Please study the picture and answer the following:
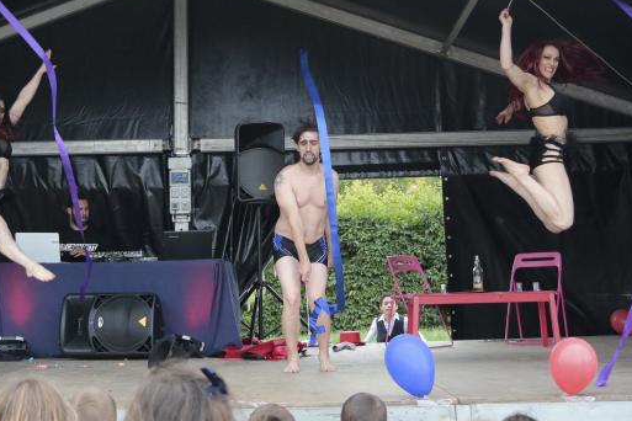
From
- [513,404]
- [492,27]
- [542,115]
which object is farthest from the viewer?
[492,27]

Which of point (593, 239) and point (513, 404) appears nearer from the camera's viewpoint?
point (513, 404)

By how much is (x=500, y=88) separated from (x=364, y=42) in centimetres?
140

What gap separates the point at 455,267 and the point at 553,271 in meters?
0.92

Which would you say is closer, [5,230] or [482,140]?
[5,230]

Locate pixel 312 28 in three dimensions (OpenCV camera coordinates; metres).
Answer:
(-0.04, -1.80, 8.07)

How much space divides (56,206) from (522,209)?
14.8 ft

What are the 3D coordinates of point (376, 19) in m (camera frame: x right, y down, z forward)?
(0.58, -1.85, 7.90)

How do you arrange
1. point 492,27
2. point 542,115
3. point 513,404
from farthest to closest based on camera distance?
point 492,27, point 542,115, point 513,404

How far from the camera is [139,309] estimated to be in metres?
5.70

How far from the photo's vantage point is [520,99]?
5.46 metres

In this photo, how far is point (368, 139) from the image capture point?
769cm

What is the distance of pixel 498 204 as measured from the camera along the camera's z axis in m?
7.59

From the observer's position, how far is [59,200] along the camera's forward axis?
7782 millimetres

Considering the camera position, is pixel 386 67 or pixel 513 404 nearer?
pixel 513 404

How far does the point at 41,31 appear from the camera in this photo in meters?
8.10

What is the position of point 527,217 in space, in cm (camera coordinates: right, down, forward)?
(198, 7, 757)

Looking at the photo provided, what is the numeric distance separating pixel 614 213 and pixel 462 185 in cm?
141

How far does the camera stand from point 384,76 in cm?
792

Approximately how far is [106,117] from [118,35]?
2.88 feet

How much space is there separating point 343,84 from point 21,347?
3965 mm

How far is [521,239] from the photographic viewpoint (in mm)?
7514

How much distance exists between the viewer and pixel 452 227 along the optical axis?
756 centimetres
